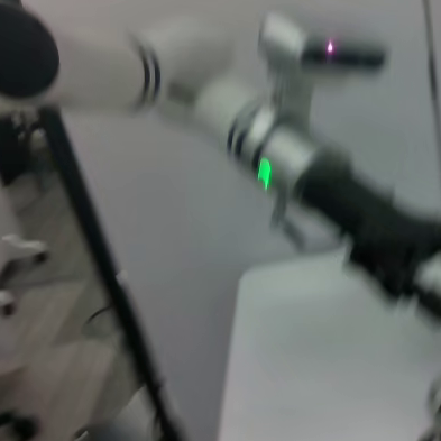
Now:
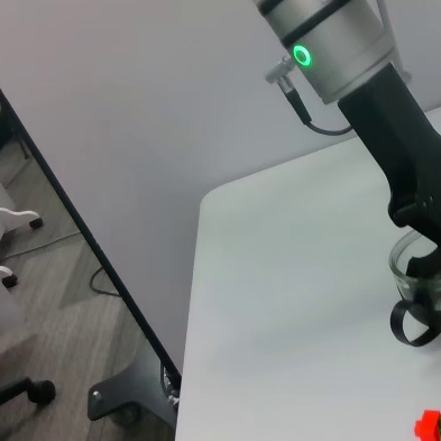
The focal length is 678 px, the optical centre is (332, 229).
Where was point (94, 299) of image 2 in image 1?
[90, 340]
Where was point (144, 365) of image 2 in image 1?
[132, 416]
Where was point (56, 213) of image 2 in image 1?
[63, 250]
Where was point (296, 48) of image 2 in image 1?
moved
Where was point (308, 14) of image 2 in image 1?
moved
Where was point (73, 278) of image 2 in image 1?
[71, 316]
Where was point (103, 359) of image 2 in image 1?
[91, 403]
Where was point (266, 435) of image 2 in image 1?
out of view
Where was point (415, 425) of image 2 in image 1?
out of view
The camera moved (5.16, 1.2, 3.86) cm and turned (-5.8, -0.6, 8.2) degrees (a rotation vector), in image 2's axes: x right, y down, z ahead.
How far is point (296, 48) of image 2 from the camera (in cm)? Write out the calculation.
Match in image 1: it moved, so can't triangulate
Depth ≈ 37.1 cm
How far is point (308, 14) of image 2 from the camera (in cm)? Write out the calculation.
Match in image 1: it moved, so can't triangulate
Depth ≈ 35.6 cm
